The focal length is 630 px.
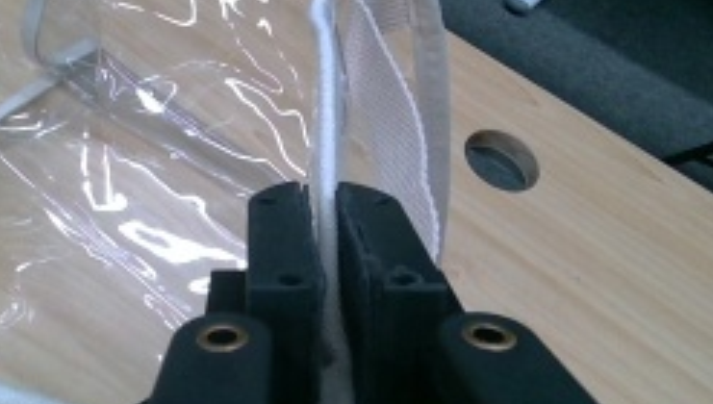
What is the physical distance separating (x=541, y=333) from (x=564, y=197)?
0.100 m

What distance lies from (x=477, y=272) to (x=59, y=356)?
0.221 meters

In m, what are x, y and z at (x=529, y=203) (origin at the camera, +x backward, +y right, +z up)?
(-0.399, 0.103, -0.001)

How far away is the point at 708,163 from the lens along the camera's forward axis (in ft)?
4.387

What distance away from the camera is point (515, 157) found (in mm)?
420

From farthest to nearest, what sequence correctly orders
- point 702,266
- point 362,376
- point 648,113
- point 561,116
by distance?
point 648,113 → point 561,116 → point 702,266 → point 362,376

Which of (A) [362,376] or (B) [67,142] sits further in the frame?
(B) [67,142]

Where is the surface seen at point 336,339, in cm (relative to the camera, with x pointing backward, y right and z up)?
(-9.0, -0.3, -1.9)

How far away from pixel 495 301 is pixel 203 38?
0.241 m

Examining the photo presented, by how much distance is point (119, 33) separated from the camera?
0.384m

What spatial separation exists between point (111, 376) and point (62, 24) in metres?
0.232

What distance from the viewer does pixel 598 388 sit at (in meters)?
0.341

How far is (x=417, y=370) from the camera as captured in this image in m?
0.078

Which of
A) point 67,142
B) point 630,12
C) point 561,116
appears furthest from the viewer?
point 630,12

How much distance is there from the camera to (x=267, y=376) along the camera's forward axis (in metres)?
0.063

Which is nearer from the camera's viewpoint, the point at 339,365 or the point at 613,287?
the point at 339,365

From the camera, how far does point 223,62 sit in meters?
0.393

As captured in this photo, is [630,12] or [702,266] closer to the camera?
[702,266]

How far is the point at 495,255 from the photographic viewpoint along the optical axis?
14.57 inches

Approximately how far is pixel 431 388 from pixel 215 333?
0.027m

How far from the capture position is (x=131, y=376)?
27.3 centimetres

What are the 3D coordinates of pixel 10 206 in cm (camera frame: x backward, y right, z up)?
(-30.0, -17.7, -0.2)

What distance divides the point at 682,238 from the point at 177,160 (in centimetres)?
31.3
